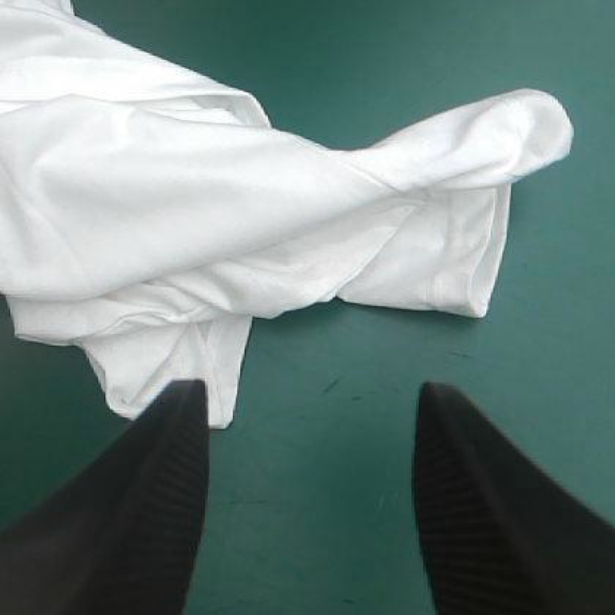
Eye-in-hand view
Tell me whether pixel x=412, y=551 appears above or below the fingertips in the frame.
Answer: below
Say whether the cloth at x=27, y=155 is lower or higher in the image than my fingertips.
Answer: higher
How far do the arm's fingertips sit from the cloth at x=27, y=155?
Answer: approx. 268 mm
